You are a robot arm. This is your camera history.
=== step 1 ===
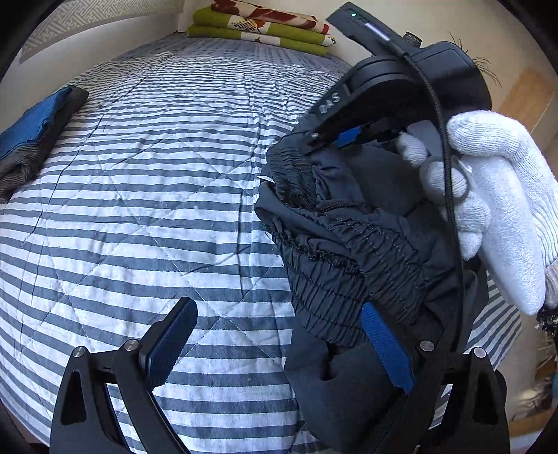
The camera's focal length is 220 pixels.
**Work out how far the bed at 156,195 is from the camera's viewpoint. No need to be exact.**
21 centimeters

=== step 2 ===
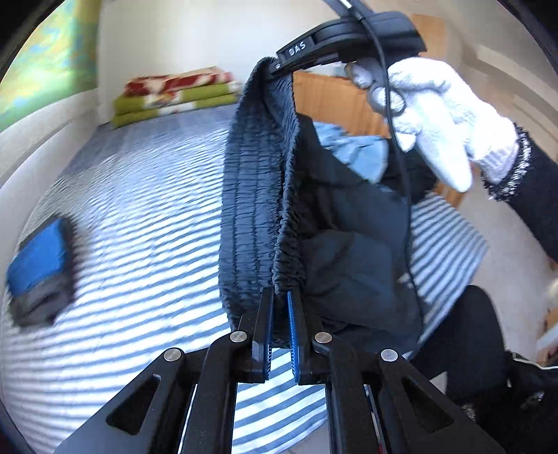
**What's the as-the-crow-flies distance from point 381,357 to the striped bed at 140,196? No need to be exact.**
62 centimeters

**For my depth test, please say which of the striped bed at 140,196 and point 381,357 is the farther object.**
The striped bed at 140,196

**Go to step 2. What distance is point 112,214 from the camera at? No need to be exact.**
43 centimeters

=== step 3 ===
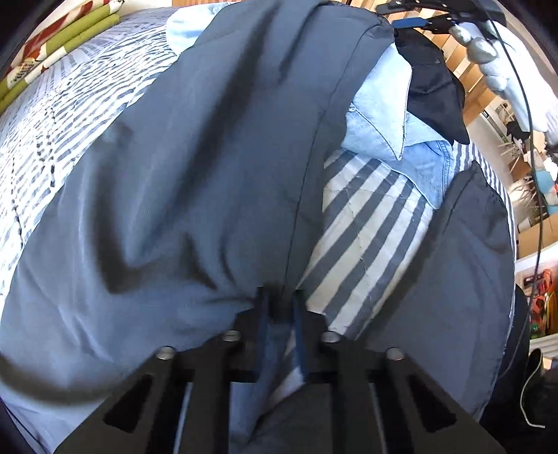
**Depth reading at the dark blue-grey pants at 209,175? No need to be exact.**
12 centimeters

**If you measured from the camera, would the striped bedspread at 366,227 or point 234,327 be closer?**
Point 234,327

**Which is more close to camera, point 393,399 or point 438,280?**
Point 393,399

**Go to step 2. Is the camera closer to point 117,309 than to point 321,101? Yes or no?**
Yes

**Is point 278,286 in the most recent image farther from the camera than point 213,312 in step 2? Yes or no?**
No

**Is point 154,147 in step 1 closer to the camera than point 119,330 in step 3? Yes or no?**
No

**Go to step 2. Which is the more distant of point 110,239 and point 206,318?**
Point 110,239

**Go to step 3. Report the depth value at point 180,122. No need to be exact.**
11 centimeters

